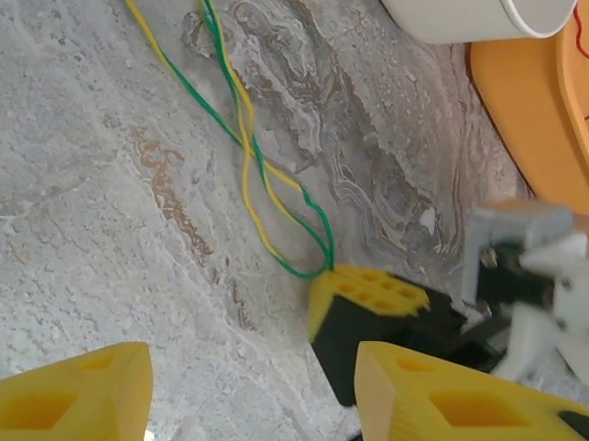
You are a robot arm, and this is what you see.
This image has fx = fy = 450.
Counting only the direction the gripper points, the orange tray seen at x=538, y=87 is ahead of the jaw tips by 22.8 cm.
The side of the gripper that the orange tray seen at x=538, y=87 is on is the right.
